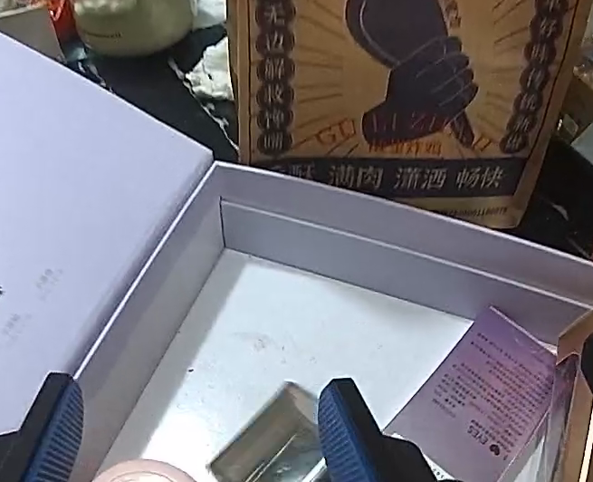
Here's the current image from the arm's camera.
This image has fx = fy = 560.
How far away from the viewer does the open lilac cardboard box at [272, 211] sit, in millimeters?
That's 247mm.
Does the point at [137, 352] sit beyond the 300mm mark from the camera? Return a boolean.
false
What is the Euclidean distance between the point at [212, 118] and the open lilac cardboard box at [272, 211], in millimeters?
~128mm
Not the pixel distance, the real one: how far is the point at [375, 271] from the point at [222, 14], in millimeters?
288mm
